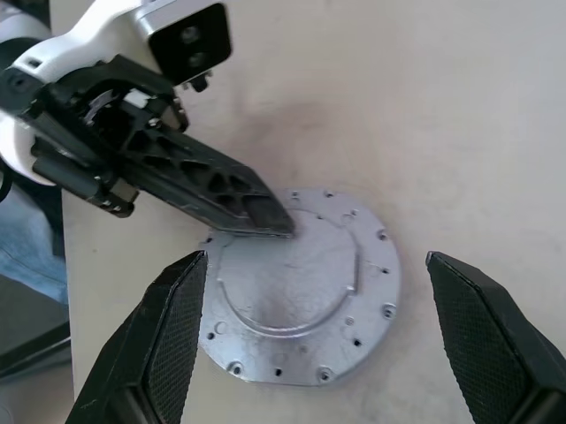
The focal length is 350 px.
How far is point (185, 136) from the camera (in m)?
0.132
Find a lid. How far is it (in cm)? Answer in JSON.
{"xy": [305, 292], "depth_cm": 13.7}
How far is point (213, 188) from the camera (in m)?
0.128
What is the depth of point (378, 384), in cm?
14.0
